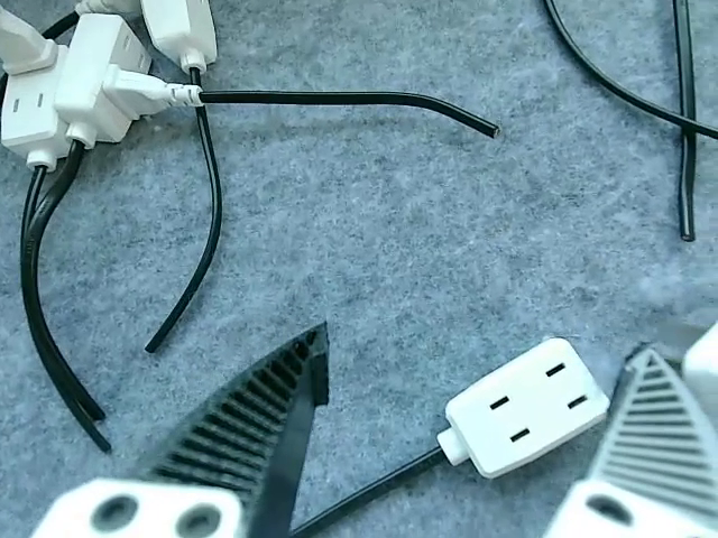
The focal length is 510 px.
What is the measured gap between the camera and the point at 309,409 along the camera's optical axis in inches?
4.22

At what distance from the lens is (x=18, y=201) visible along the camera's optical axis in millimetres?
235

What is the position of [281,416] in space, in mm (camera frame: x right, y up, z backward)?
(-14, -27, -94)

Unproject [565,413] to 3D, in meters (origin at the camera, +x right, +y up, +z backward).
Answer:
(0.068, -0.047, -0.167)

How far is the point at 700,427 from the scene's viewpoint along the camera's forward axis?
83 millimetres

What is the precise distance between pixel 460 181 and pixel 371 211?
0.038m

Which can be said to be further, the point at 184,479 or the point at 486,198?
the point at 486,198

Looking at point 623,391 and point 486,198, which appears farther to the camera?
point 486,198

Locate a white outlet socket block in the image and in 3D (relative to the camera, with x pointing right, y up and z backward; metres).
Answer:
[527, 407], at (0.056, -0.046, -0.169)

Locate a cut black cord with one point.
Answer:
[338,100]

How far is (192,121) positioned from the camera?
9.12 inches

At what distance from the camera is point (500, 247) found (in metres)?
0.201

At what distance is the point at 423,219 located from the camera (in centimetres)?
20.7

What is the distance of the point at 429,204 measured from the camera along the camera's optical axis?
8.19 inches

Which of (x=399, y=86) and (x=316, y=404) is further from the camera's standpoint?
(x=399, y=86)

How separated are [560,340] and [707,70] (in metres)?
0.133

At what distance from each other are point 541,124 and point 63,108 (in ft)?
0.646

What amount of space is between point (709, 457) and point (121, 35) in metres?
0.248

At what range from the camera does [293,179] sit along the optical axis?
21.9 cm
